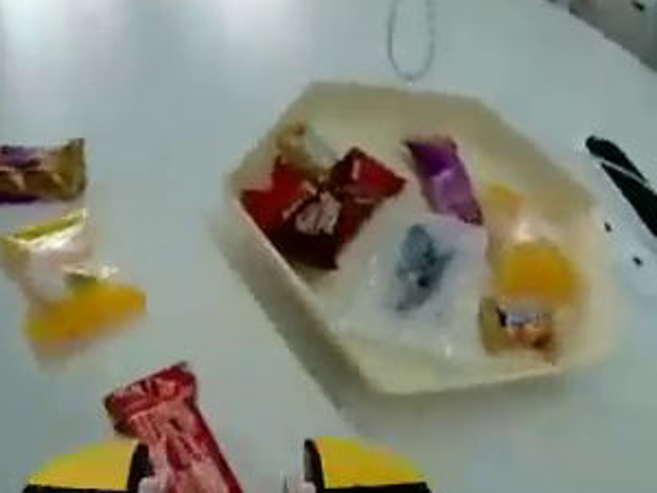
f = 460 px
Estimate the true distance between the red snack bar at (193, 476) and the point at (287, 20). Use cm.
Answer:
Roughly 40.4 cm in a straight line.
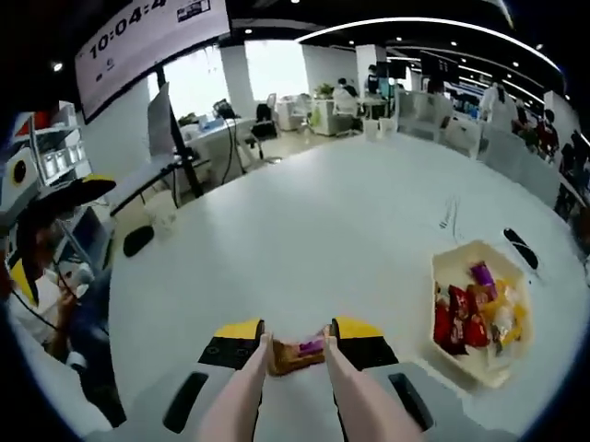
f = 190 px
Estimate the true distance between the white desk at (350, 239) and the small wrapped snack at (297, 353). Use cm.
Answer:
Roughly 18.8 cm in a straight line.
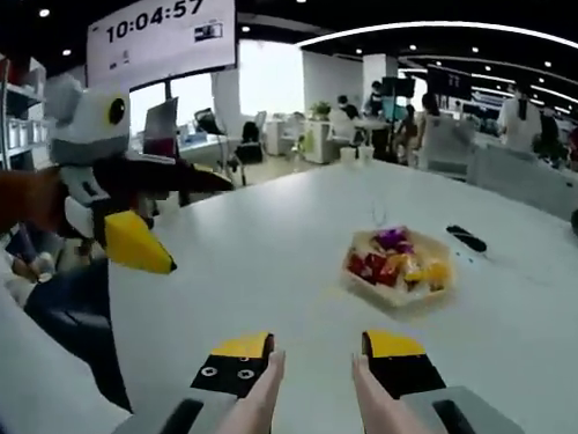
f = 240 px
Estimate the true distance between the shallow beige container at (436, 291) and the round white table at (291, 233). Use cm.
Answer:
Roughly 33.0 cm in a straight line.
